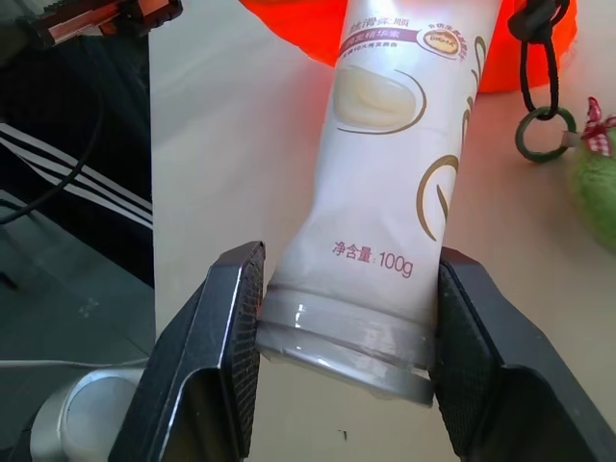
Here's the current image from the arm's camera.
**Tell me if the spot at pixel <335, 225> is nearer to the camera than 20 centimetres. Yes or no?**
Yes.

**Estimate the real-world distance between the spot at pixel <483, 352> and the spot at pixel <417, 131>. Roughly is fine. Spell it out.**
Five centimetres.

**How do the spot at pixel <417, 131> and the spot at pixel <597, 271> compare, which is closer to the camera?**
The spot at pixel <417, 131>.

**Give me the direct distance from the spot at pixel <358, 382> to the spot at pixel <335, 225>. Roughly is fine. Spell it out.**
Three centimetres.

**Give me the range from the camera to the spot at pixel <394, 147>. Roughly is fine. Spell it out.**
Nine centimetres.

